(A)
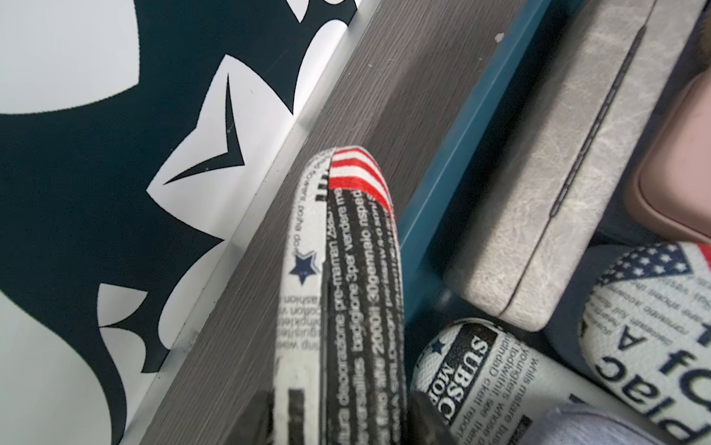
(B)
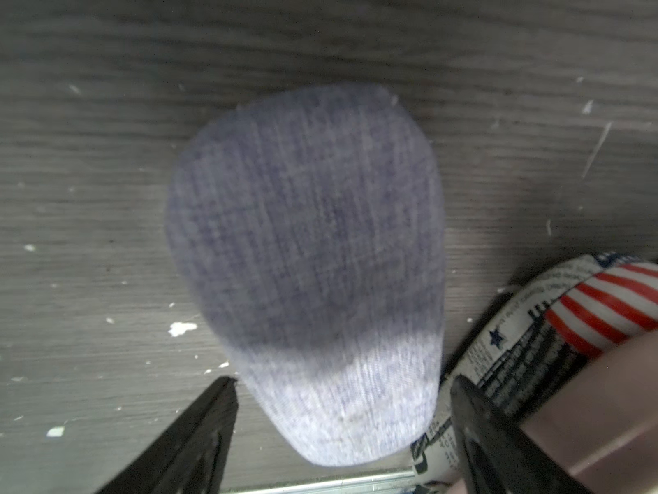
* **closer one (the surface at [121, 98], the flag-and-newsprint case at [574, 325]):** the surface at [121, 98]
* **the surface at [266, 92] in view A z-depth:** 26 centimetres
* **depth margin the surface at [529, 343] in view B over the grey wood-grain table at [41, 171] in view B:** 3 centimetres
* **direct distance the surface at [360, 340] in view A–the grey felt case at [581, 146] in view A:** 11 centimetres
